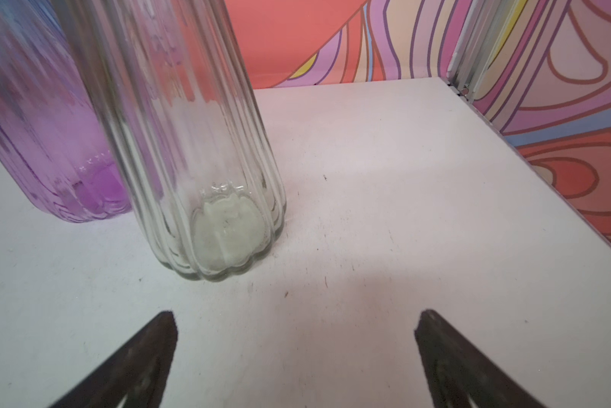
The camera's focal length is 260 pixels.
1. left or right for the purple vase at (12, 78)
Left.
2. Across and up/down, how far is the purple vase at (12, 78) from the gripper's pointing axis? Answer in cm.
16.0 centimetres to the left and 7.0 centimetres up.
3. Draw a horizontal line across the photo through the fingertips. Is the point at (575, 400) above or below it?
Below.
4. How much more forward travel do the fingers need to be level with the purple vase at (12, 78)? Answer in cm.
9.5 centimetres.
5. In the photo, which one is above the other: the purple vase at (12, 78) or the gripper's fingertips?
The purple vase at (12, 78).
